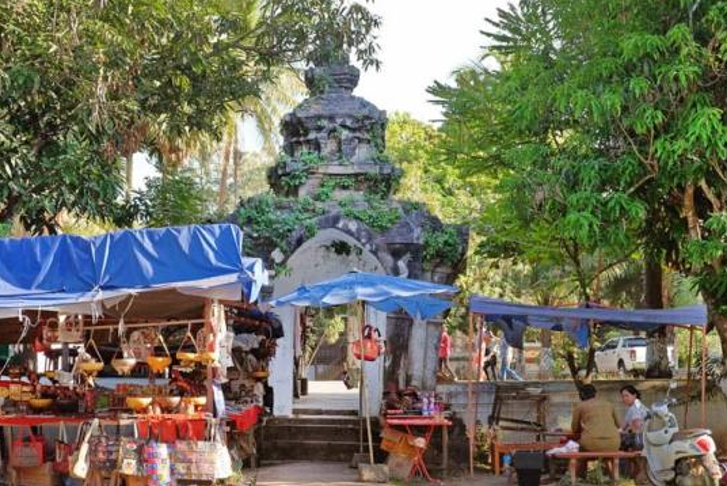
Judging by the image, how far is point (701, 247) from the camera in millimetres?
13112

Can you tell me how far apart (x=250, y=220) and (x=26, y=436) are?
4518 millimetres

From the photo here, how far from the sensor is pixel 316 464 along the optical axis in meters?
14.5

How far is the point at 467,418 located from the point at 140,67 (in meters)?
7.59

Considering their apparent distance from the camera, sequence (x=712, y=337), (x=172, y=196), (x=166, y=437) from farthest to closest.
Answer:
(x=712, y=337), (x=172, y=196), (x=166, y=437)

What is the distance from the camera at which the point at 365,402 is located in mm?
14565

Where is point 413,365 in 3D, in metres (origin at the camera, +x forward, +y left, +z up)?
(16.10, -0.70, -1.75)

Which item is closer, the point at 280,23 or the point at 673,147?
the point at 673,147

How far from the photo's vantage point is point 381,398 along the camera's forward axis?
52.1ft

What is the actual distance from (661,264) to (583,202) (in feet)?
15.0

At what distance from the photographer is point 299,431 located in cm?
1536

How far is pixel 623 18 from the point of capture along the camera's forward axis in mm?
13410

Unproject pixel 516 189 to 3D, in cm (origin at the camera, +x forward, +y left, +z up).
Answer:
(1400, -188, 66)

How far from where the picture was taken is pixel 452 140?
18582mm

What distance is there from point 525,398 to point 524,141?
398 cm

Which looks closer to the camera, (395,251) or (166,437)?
(166,437)

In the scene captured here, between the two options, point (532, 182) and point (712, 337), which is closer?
point (532, 182)

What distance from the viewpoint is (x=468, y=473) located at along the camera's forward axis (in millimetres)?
14183

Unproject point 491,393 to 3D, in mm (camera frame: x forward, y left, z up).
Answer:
(16282, -1838, -2152)

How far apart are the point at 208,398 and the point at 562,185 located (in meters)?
5.01

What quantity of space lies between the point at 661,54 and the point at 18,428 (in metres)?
8.53

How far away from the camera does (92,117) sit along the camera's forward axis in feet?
51.6

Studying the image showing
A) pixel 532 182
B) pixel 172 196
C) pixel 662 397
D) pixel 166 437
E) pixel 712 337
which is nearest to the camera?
pixel 166 437
